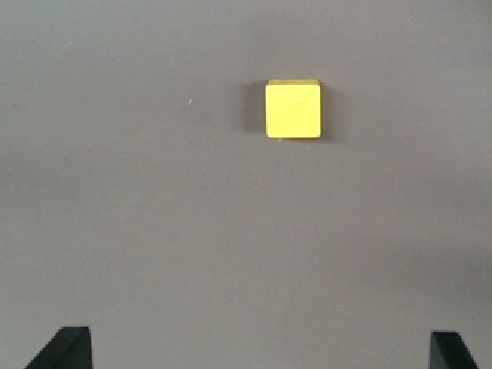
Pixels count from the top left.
How far must you still advance to be level with the yellow block at column 292, row 100?
a: 160 mm
b: 559 mm
c: 242 mm
d: 368 mm
d
Tell me the sideways distance I'd have to cover to line up with the yellow block at column 292, row 100.
Right by 4 mm
